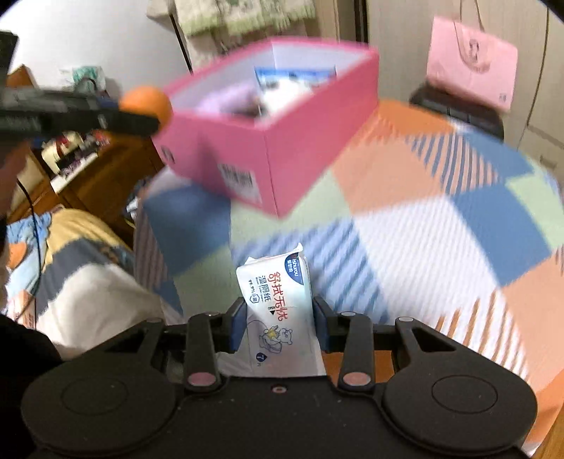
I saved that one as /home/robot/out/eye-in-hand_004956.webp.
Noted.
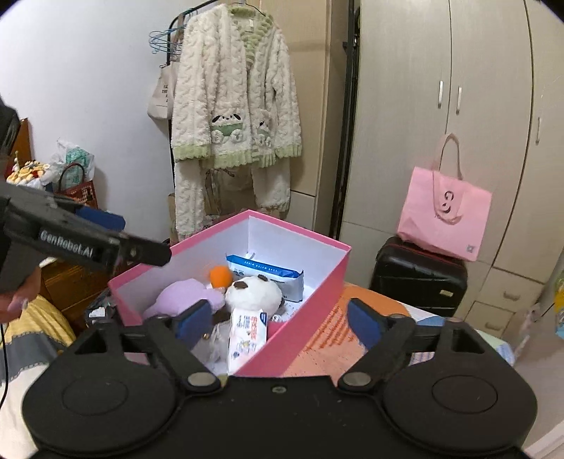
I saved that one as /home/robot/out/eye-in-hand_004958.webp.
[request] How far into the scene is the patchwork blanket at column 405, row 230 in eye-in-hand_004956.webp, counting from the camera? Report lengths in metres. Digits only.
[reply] 0.245
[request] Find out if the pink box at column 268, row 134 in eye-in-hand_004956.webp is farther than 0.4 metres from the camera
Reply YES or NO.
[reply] NO
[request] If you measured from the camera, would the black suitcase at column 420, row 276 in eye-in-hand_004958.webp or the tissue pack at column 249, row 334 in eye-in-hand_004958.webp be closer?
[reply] tissue pack
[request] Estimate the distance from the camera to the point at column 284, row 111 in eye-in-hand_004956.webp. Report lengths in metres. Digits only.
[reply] 0.196
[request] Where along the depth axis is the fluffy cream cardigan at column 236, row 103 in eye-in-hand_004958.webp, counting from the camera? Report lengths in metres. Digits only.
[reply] 0.826
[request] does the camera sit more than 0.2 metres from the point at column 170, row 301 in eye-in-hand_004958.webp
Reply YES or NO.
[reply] YES
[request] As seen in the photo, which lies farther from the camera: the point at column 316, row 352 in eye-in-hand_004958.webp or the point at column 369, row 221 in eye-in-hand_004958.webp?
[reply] point at column 369, row 221 in eye-in-hand_004958.webp
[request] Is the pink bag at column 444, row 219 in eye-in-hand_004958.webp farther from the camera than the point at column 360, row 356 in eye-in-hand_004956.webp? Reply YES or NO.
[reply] YES
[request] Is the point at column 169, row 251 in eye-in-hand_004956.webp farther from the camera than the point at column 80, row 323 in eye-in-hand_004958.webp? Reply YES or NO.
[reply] NO
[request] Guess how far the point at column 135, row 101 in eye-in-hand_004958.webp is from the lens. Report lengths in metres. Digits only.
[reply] 1.075
